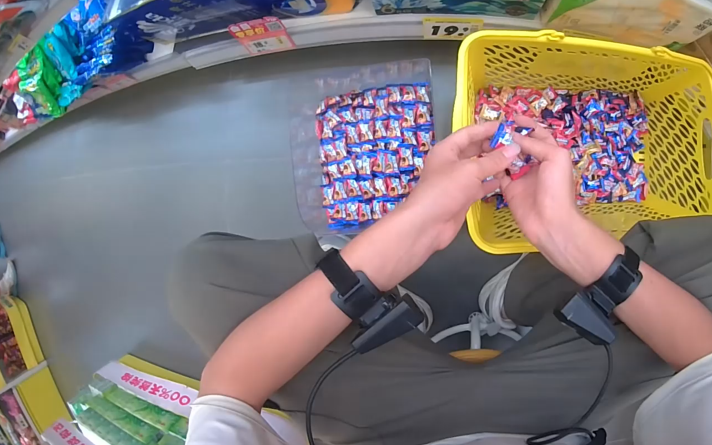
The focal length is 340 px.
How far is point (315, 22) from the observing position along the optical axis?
0.536m

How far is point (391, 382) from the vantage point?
1.247 feet

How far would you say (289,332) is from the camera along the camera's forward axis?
270mm

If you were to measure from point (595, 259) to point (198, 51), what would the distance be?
2.543ft

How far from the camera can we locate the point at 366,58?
2.087 ft

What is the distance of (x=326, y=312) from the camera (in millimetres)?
283

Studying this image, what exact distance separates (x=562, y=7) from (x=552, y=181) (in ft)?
1.052

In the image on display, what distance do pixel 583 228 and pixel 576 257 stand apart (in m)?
0.028

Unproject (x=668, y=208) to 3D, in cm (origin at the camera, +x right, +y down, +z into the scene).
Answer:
(57.6, -3.1, 43.8)

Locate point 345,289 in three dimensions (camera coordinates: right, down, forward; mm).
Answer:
(-9, 55, 279)

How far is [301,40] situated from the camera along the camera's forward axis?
1.865 ft

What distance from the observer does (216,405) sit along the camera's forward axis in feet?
0.824

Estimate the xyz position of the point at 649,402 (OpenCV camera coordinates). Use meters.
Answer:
(0.292, 0.189, 0.215)

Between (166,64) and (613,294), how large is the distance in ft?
2.955

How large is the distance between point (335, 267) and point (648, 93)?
68.4 centimetres

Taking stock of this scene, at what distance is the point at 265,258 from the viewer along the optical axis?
357mm

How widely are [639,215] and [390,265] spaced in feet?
1.690

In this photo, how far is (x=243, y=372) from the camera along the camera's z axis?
26.4cm
